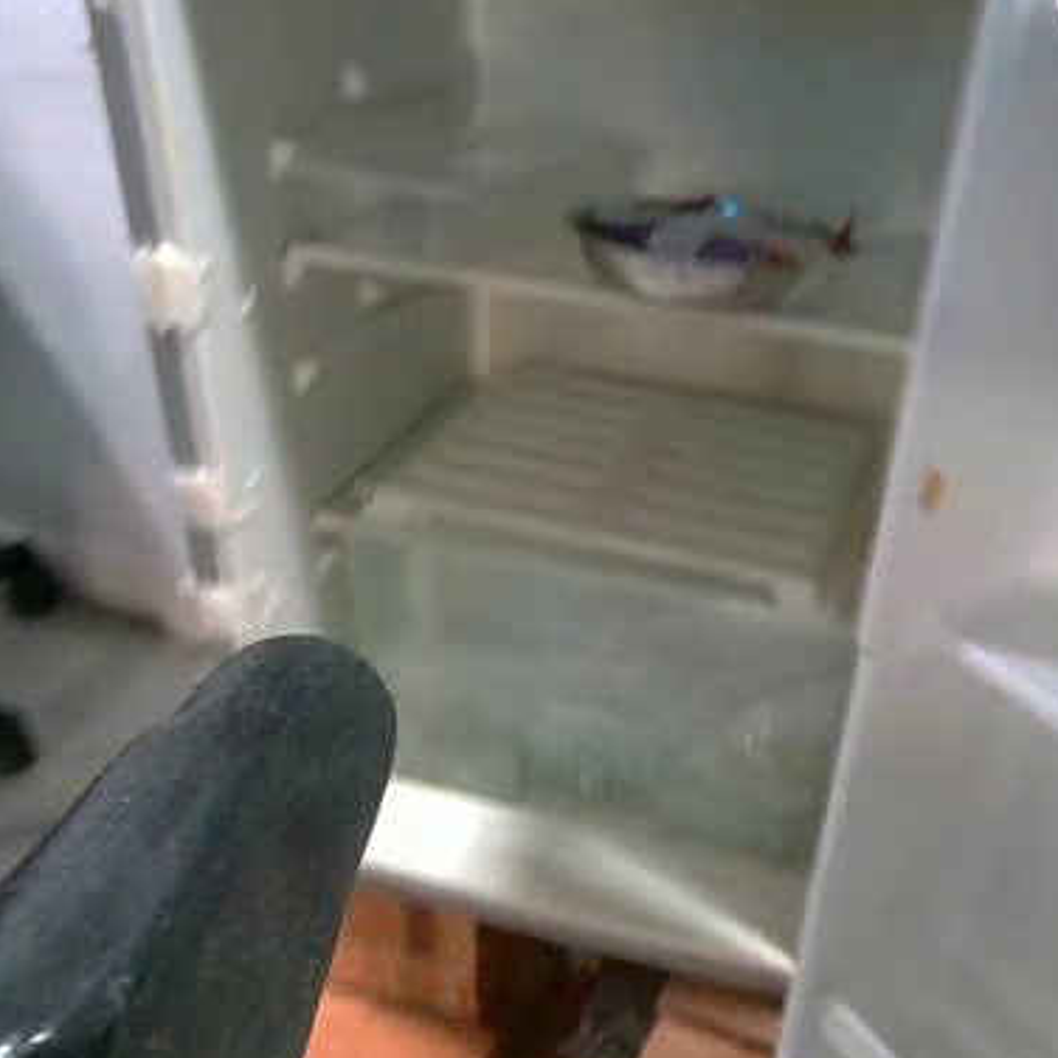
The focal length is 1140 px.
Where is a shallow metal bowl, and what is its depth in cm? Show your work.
Pixel: (707, 246)
Endpoints: (583, 251), (853, 251)
Span in pixels = 853 - 583 = 270 px
Physical span ≈ 13.8 cm
Depth = focal length · physical span / span in pixels = 1140 · 13.8 / 270 = 58.3 cm
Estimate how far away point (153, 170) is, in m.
0.532
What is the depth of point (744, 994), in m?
0.760
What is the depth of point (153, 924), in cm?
6.2
